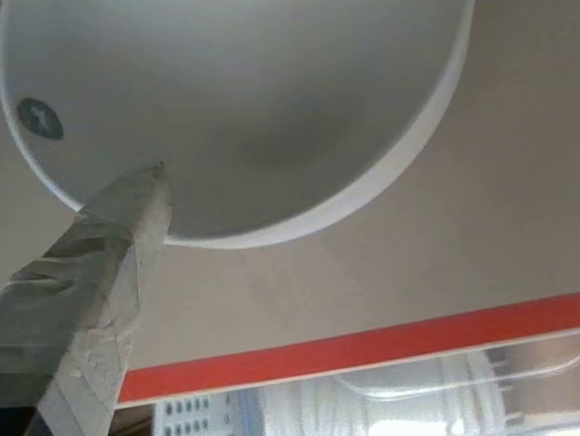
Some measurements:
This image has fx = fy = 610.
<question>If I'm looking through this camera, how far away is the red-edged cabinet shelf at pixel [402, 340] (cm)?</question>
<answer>approximately 17.0 cm</answer>
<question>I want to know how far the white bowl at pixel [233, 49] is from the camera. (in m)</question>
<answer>approximately 0.186 m</answer>
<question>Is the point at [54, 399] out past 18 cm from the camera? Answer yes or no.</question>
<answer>no</answer>
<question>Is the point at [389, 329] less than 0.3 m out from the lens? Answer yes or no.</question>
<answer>yes</answer>
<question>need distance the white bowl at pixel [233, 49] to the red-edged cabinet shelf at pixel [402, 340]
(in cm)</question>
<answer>approximately 10.0 cm</answer>
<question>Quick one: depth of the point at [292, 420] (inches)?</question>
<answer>approximately 14.9 in</answer>
